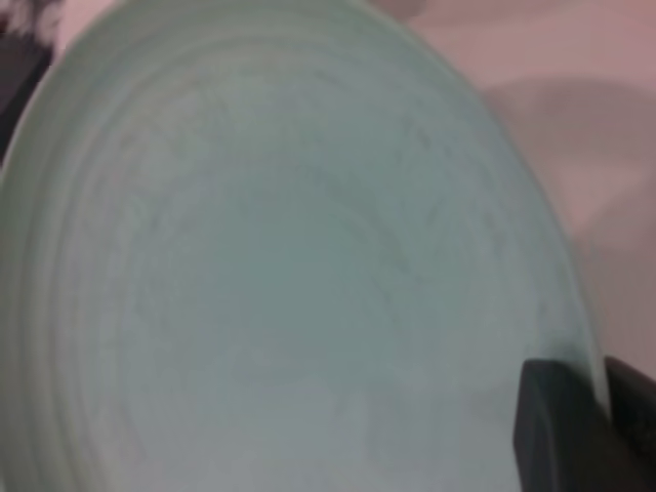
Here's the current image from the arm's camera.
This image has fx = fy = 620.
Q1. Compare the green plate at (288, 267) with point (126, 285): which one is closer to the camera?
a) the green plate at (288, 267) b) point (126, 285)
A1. a)

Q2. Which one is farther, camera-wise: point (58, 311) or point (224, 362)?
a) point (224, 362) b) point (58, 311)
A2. b)

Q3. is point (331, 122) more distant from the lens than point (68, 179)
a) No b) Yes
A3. a)

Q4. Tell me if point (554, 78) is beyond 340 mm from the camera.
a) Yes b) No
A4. b)

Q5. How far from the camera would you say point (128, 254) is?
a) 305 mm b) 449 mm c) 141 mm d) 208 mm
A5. d)

